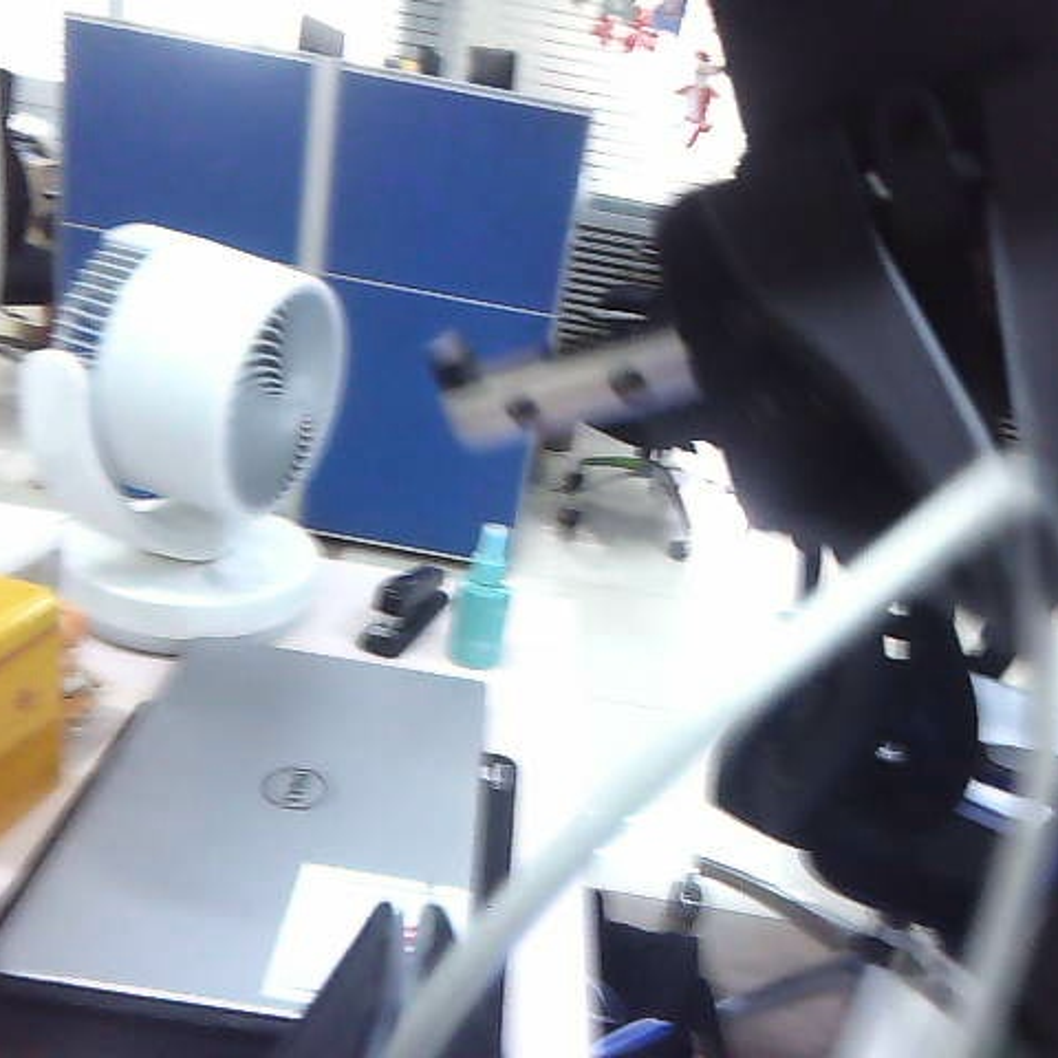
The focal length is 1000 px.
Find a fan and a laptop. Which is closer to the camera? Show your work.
Fan: at (181, 402), depth ≈ 68.9 cm
Laptop: at (289, 792), depth ≈ 61.2 cm
Compare the depths: 61.2 < 68.9
Answer: laptop
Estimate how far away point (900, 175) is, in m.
0.140
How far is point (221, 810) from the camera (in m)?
0.590
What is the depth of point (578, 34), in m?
4.240
